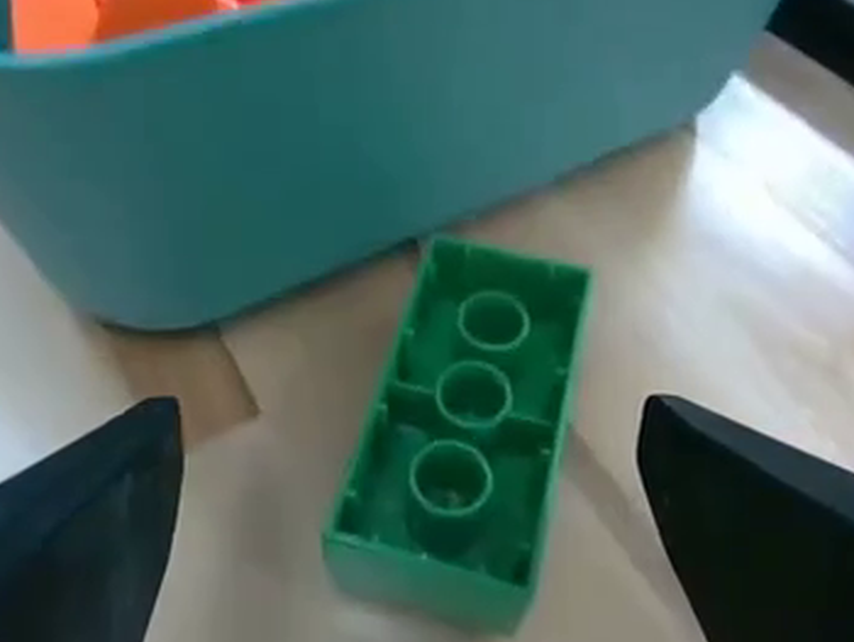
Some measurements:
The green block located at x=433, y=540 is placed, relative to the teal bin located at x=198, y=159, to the right in this shot.
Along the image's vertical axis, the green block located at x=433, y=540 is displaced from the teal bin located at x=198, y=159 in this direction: down.
